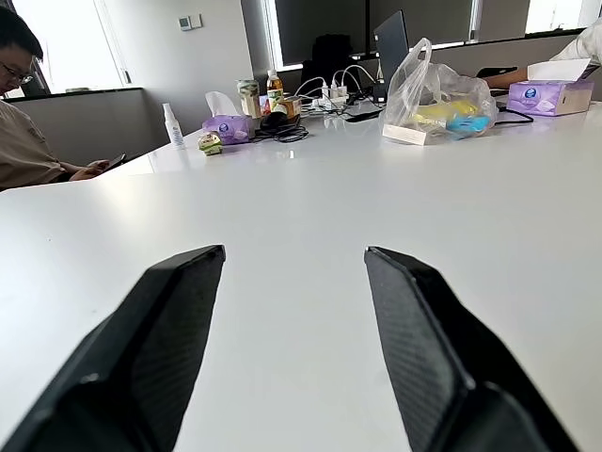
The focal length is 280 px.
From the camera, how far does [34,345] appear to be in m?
0.191

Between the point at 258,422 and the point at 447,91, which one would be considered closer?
the point at 258,422

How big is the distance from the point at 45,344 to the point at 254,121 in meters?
0.694

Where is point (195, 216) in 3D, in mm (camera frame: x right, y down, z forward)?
(-132, -32, 348)

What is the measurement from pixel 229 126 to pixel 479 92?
547 mm

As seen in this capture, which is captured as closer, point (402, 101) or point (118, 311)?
point (118, 311)

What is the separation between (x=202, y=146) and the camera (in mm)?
641

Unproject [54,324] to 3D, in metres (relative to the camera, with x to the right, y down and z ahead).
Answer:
(-0.181, 0.060, 0.206)

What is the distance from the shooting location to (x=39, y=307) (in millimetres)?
225

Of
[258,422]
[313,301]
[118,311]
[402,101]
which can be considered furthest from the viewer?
[402,101]

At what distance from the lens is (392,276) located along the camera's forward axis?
0.251 feet

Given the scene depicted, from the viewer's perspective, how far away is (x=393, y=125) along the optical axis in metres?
0.530

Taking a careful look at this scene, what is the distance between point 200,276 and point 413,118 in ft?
1.696

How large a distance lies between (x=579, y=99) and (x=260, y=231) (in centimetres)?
73.4

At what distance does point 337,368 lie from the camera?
0.147m

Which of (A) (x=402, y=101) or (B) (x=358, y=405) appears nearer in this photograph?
(B) (x=358, y=405)

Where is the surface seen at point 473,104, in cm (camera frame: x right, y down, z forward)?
(32.0, -25.9, 53.5)

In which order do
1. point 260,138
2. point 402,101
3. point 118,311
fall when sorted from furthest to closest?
point 260,138 > point 402,101 > point 118,311

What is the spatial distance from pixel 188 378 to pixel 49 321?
211mm

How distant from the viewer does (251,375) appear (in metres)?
0.150

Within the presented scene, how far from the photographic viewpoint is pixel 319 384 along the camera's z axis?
0.141 metres

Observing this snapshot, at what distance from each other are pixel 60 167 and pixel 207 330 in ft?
3.904

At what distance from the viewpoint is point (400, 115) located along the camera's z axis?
509 mm
